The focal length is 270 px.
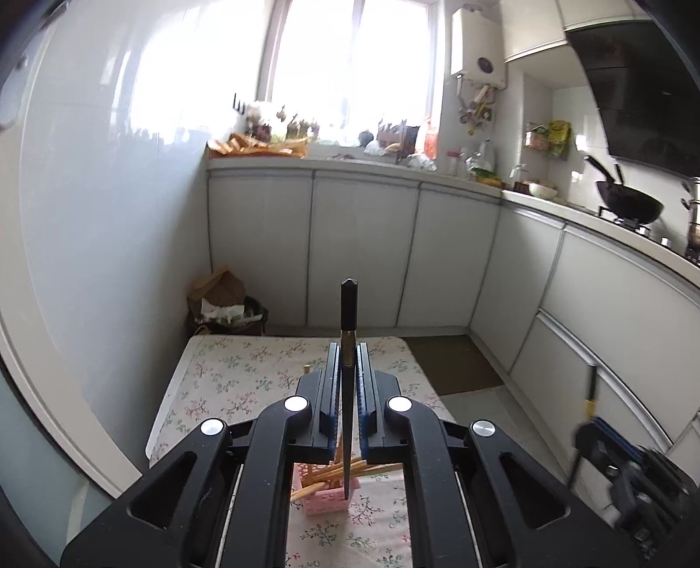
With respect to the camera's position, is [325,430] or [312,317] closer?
[325,430]

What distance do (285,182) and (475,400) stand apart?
1.079 metres

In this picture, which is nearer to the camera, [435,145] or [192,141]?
[192,141]

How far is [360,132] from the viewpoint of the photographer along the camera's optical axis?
134.9 centimetres

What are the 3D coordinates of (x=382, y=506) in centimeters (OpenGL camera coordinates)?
(5.0, -33.7, -30.9)

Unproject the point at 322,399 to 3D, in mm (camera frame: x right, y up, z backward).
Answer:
(-10, -39, -88)

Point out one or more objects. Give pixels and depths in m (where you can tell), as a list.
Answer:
- floral-print cloth (245, 376): 0.537 m
- bright window (350, 66)
- pink holder (326, 498): 0.262 m

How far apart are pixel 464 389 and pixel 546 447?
433mm

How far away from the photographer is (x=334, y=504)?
28.0cm

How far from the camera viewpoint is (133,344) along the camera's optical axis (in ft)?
1.464

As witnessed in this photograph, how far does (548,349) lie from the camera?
2.375ft

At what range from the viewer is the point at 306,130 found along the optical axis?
1296mm

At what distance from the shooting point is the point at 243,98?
1031mm

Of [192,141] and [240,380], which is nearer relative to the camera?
[240,380]

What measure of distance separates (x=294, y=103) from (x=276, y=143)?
1.207ft

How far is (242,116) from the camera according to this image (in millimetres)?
1083

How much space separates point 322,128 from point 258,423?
5.109ft

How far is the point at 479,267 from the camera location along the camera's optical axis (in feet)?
3.661
